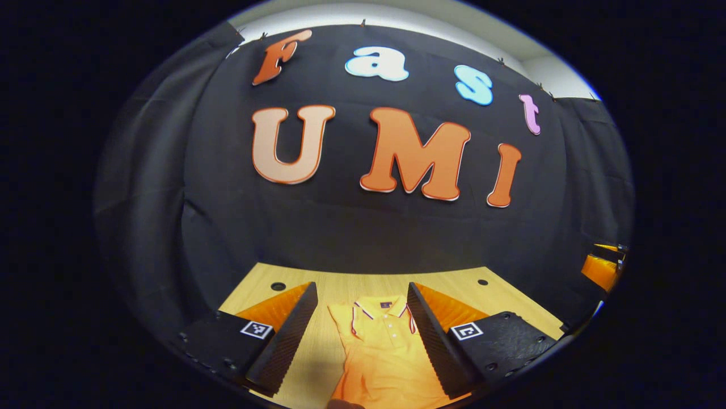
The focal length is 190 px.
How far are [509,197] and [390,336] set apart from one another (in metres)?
0.799

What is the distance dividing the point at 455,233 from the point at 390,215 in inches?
11.56

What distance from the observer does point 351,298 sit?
544 millimetres

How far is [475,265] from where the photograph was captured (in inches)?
28.42

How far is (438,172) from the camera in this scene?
58.8 cm

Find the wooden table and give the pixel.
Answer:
(317, 346)

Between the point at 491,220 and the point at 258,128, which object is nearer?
the point at 258,128

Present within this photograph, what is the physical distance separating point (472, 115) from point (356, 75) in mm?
477

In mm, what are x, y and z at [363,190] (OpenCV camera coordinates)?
(5, -68, 592)

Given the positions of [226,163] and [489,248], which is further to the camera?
[489,248]

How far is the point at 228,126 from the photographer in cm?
48.1

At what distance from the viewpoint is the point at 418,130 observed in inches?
21.57

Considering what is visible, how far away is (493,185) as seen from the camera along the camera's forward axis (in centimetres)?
62.0

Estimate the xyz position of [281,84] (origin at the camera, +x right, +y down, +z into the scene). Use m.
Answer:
(-0.299, -0.516, 0.467)

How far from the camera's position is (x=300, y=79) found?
0.469 m

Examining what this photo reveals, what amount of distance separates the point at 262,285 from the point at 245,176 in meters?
0.446

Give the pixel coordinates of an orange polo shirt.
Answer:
(377, 349)

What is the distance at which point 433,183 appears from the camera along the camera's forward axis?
0.597 m

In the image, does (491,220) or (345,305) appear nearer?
(345,305)
